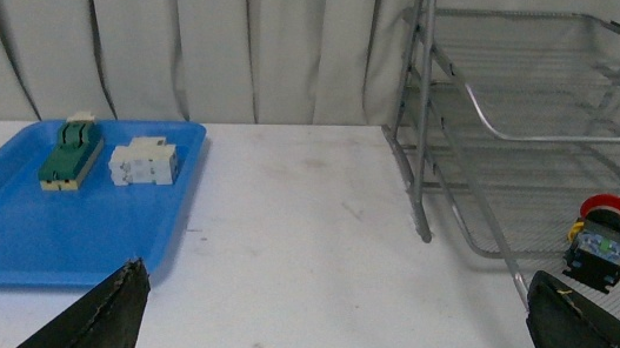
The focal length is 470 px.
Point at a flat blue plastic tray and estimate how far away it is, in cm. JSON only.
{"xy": [19, 233], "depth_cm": 51.4}
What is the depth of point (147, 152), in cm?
59.8
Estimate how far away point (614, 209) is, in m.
0.37
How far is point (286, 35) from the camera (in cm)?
66.5
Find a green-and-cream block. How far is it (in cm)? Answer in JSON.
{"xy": [71, 155], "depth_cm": 60.4}
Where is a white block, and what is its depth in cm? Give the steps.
Pixel: (144, 162)
Opposite edges: (110, 161), (177, 161)
Span in pixels = 177 - 110 = 67 px
Physical span ≈ 8.2 cm
Distance from the camera = focal length * physical span / span in pixels = 470 * 8.2 / 67 = 57.5 cm
